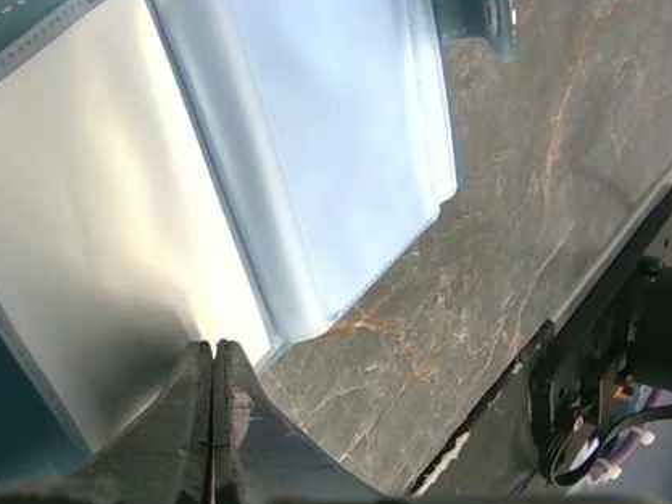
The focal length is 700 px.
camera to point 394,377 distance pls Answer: The range from the camera to point 394,377 is 8.9 inches.
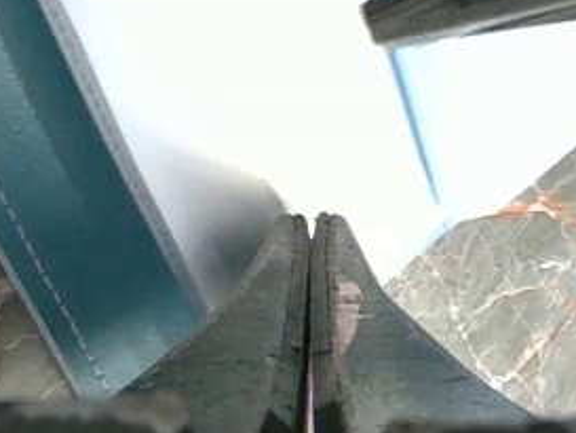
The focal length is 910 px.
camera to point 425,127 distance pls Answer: The range from the camera to point 425,127 is 6.6 inches.
